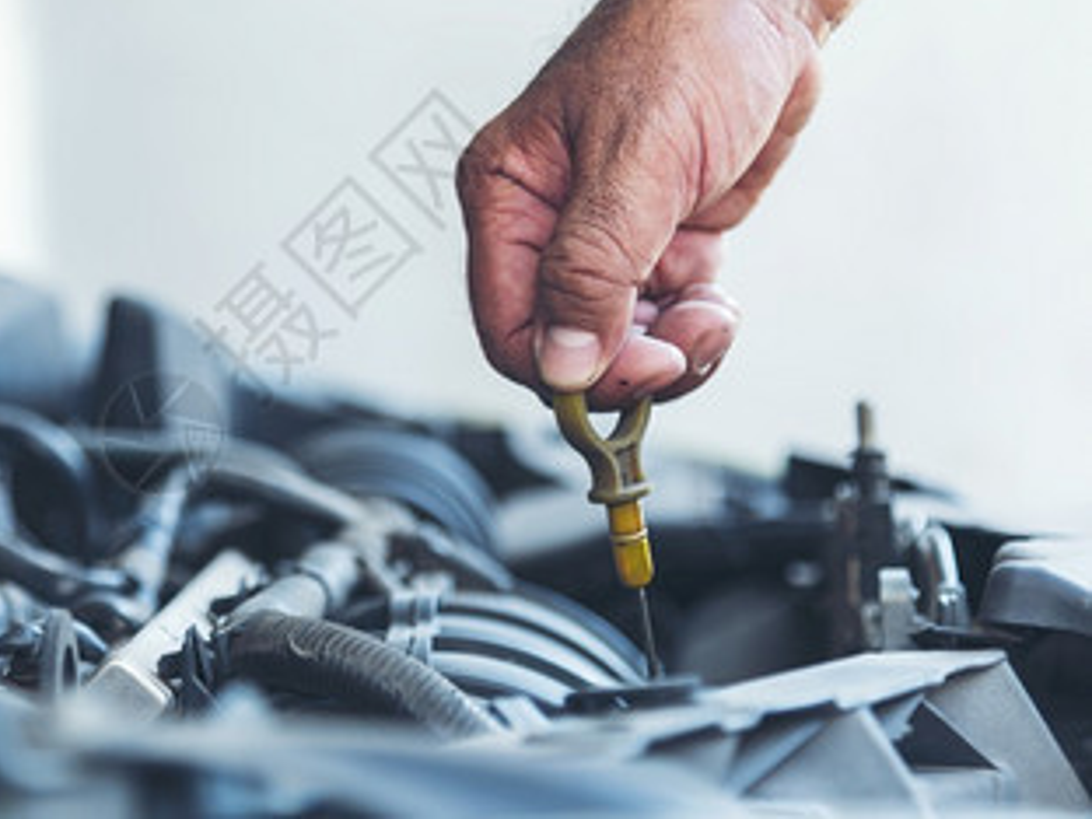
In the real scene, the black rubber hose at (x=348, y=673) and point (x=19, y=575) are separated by 1.2 feet, point to point.
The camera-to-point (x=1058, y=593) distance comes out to 4.3 feet.
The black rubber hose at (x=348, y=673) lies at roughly 4.0 feet from the camera.
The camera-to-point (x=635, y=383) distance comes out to 4.7 feet.
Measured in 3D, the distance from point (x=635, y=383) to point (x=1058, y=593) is 0.7 feet.
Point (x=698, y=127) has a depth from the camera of 4.8 feet.
